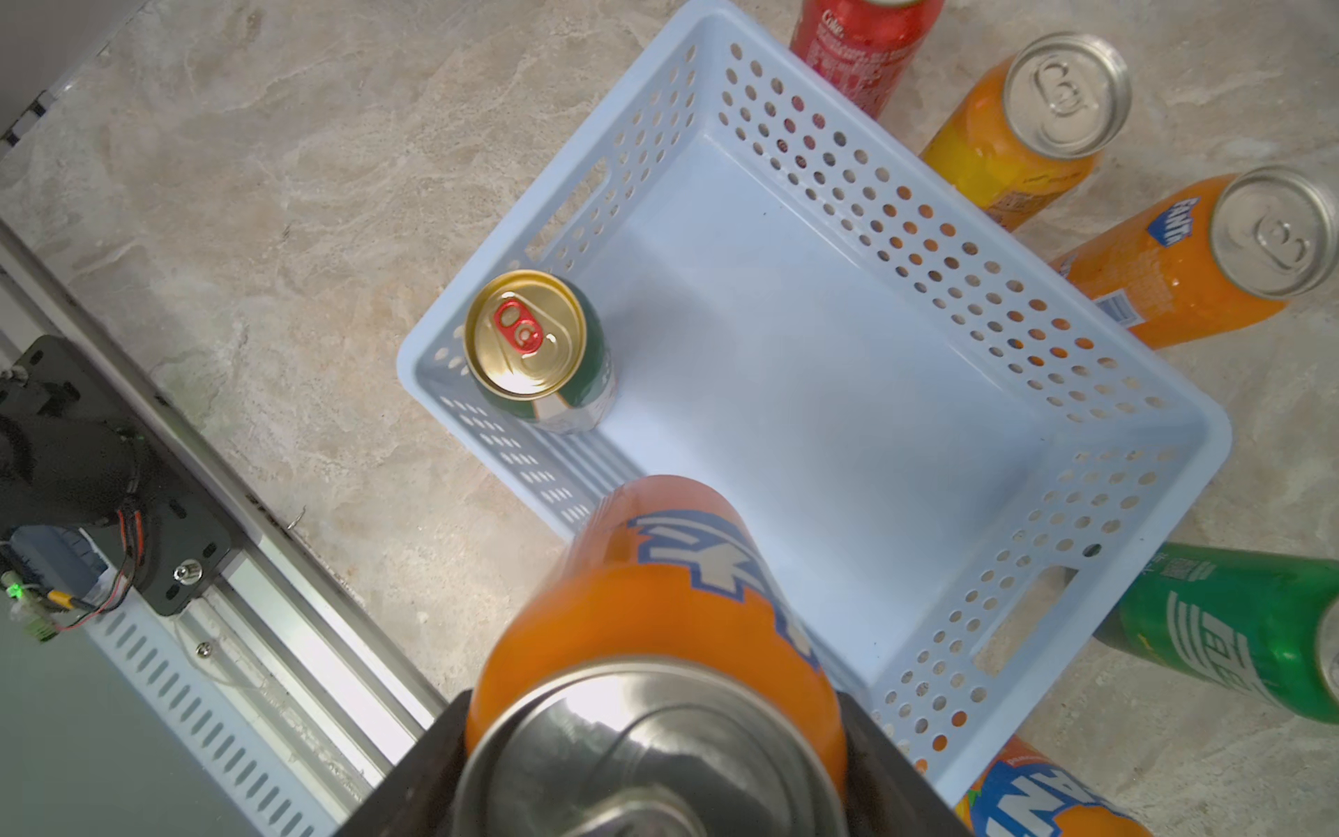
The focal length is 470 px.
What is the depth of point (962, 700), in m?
0.239
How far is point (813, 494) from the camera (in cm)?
31.0
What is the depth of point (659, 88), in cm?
26.3
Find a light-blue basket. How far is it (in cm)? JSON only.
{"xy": [869, 304], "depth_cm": 31.6}
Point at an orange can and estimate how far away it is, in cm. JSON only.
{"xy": [674, 602], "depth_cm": 7.5}
